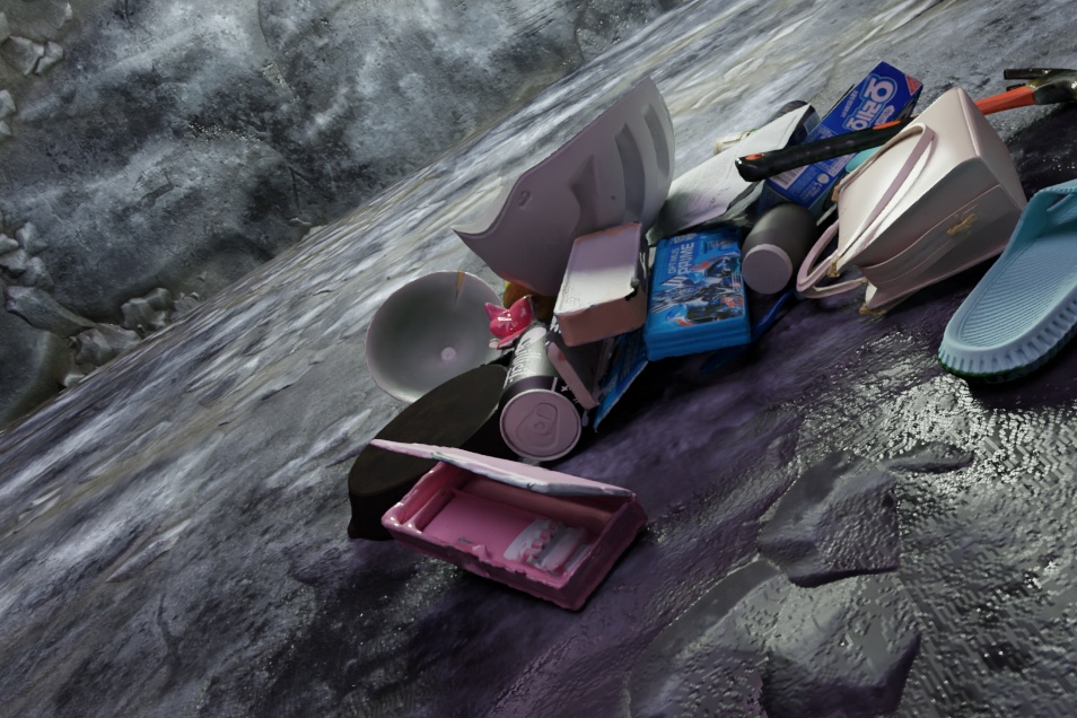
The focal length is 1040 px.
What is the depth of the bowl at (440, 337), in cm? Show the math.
Edge pixels: (366, 365), (498, 297)
Real span ≈ 17.7 cm
Apparent span = √((498 − 366)² + (365 − 297)²) = 148 px
Depth = focal length × real span ÷ apparent span = 1040 × 17.7 ÷ 148 = 124.4 cm
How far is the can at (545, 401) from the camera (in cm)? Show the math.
Edge pixels: (518, 338), (569, 454)
Real span ≈ 11.6 cm
Apparent span = √((569 − 518)² + (454 − 338)²) = 127 px
Depth = focal length × real span ÷ apparent span = 1040 × 11.6 ÷ 127 = 95.0 cm
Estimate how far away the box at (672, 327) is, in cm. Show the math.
Edge pixels: (675, 236), (596, 429)
Real span ≈ 19.6 cm
Apparent span = √((675 − 596)² + (429 − 236)²) = 209 px
Depth = focal length × real span ÷ apparent span = 1040 × 19.6 ÷ 209 = 97.5 cm
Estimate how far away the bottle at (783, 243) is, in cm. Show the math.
Edge pixels: (798, 204), (754, 291)
Real span ≈ 8.9 cm
Apparent span = √((798 − 754)² + (291 − 204)²) = 97 px
Depth = focal length × real span ÷ apparent span = 1040 × 8.9 ÷ 97 = 95.4 cm
